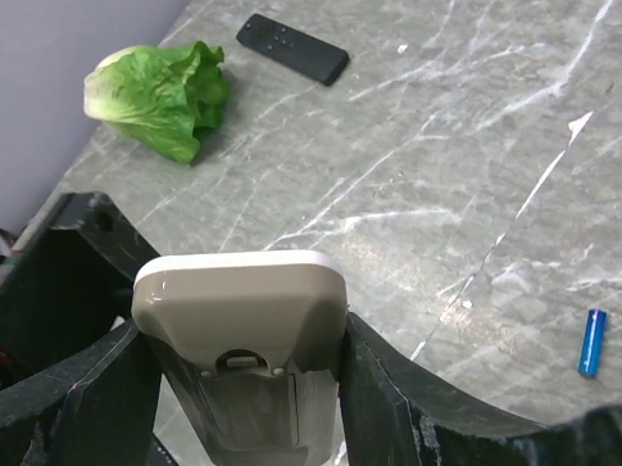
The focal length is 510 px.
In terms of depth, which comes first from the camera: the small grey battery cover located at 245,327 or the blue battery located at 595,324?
small grey battery cover

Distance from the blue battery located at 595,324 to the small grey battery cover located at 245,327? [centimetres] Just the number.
30.5

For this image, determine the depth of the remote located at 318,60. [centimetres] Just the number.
51.1

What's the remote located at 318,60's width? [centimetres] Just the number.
3.9

